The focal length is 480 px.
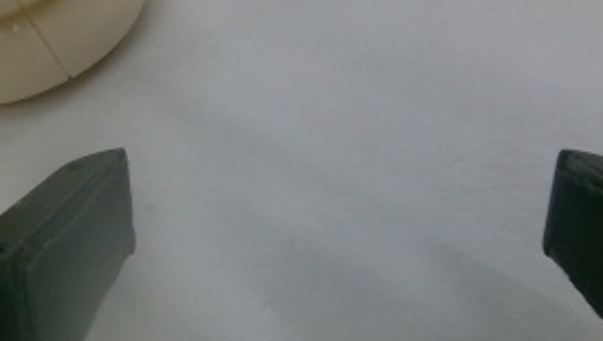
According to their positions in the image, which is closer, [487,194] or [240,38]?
[487,194]

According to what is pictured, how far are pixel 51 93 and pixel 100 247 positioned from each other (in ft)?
0.333

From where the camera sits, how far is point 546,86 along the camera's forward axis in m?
0.152

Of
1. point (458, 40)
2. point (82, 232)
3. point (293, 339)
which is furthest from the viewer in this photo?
point (458, 40)

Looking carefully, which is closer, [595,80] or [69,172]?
[69,172]

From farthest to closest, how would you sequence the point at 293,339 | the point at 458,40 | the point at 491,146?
the point at 458,40 → the point at 491,146 → the point at 293,339

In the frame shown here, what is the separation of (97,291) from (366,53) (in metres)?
0.116

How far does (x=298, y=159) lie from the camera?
0.144 m

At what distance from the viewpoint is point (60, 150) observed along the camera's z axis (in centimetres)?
15.0

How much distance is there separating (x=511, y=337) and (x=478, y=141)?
55mm

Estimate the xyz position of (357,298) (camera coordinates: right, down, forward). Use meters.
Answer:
(0.014, 0.032, 0.123)

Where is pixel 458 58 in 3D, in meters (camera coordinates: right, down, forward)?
(0.053, -0.038, 0.159)

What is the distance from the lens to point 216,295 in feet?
0.409

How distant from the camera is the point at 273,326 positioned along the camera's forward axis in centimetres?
12.0

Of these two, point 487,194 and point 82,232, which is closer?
point 82,232

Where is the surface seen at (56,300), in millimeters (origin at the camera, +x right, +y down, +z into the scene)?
(-34, 18, 67)

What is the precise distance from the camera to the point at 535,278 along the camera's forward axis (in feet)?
0.403

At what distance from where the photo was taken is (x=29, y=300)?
0.061m

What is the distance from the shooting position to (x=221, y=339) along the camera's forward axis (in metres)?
0.119

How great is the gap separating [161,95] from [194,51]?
0.85 inches

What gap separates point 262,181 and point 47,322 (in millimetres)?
81

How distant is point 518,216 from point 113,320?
0.359ft

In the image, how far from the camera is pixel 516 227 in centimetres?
13.0
